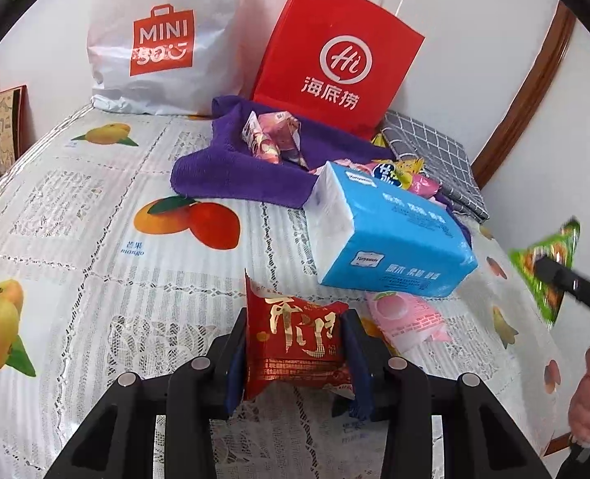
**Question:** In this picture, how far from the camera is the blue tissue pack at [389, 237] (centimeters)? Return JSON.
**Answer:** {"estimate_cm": 16.0}

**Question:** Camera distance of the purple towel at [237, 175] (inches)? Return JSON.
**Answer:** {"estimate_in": 8.1}

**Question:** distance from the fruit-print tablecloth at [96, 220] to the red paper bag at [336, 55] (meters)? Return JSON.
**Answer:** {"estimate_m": 0.378}

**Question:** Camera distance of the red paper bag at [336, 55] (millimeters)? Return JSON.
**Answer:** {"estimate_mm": 311}

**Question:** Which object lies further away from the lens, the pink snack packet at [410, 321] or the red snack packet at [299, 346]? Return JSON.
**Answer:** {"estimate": "pink snack packet"}

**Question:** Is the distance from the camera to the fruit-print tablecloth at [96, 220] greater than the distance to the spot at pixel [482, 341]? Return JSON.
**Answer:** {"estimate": false}

